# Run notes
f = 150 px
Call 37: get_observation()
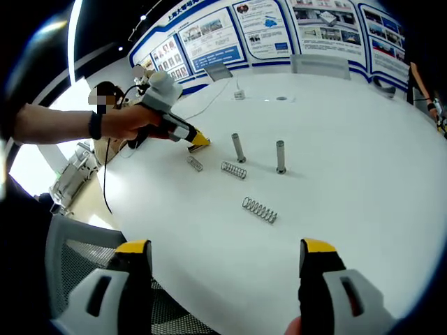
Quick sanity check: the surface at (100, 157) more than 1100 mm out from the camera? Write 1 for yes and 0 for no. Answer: 0
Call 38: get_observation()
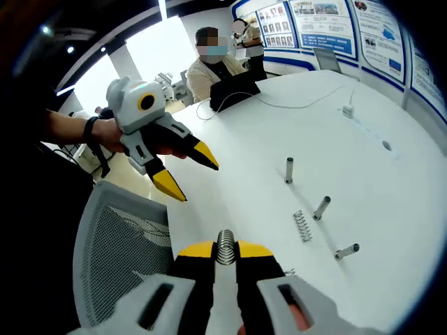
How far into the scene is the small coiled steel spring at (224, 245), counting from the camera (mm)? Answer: 109 mm
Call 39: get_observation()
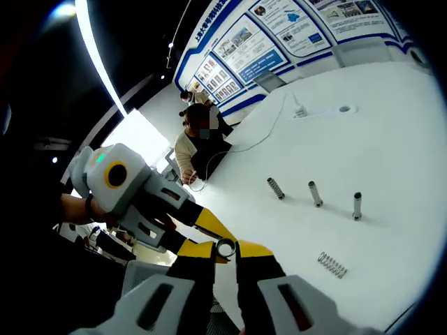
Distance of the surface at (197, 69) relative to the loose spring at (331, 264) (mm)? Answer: 3927 mm
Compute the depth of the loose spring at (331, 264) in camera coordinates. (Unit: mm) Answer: 134 mm
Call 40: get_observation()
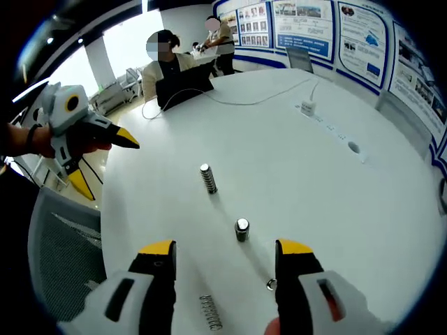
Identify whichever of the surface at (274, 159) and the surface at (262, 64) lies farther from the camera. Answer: the surface at (262, 64)
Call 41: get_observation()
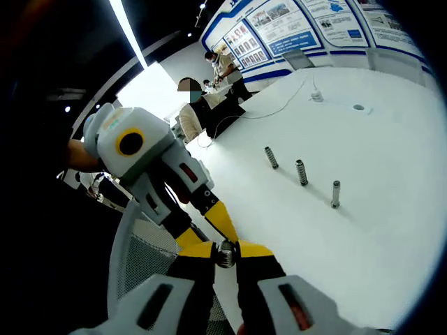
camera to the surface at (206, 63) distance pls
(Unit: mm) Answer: 3625 mm
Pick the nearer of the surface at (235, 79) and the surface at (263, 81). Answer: the surface at (235, 79)
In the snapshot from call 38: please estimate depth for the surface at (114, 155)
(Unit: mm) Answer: 2737 mm
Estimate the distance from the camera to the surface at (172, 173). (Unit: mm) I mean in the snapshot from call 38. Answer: 371 mm
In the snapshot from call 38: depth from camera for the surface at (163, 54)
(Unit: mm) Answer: 2699 mm
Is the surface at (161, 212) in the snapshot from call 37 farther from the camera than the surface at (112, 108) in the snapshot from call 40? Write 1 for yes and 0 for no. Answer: 0
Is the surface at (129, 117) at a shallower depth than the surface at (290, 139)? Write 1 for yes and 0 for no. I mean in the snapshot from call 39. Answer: 0
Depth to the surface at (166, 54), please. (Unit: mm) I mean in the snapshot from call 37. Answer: 2261 mm
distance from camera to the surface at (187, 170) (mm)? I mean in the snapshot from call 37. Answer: 308 mm
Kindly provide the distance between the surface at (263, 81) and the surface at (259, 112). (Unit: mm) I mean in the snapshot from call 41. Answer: 2996 mm
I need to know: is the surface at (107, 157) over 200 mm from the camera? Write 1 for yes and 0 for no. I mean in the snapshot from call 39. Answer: 0
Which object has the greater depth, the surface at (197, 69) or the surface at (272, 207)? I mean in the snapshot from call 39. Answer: the surface at (197, 69)
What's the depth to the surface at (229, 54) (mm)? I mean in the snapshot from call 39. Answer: 2060 mm
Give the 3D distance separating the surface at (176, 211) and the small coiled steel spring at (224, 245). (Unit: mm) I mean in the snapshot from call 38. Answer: 207 mm
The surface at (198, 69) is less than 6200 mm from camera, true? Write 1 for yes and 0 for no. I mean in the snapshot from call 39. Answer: 1
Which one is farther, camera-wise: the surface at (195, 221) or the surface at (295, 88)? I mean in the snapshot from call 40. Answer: the surface at (295, 88)
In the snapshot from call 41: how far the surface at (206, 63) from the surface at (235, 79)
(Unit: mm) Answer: 2540 mm
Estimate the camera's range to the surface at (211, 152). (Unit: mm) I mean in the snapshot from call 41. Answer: 579 mm
